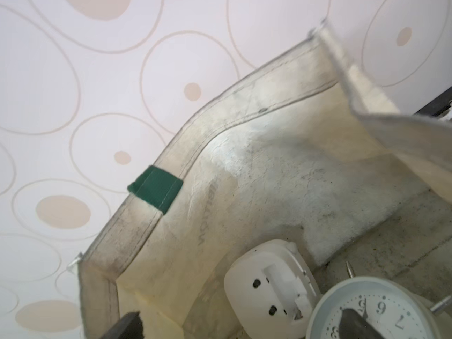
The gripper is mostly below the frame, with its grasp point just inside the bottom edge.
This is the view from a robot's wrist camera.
- Measure the gap from the fingertips to the bigger white clock. In cm, please.
- Approximately 14.2 centimeters.
